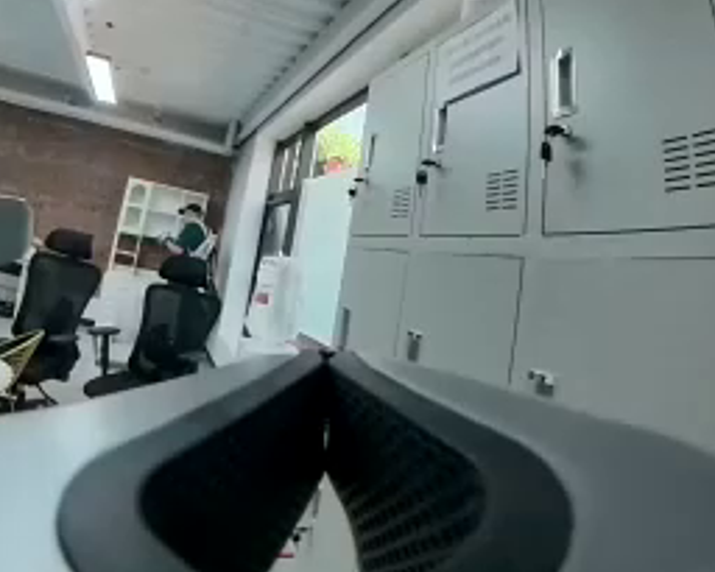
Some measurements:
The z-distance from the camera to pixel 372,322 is 94.5 centimetres.
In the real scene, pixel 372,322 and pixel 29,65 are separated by 492.1 centimetres, point to point.
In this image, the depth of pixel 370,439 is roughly 9.4 centimetres.
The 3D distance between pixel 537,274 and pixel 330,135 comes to 313.4 centimetres.
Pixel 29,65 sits 339.1 centimetres from the camera.
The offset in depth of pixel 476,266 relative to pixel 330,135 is -272.8 centimetres.
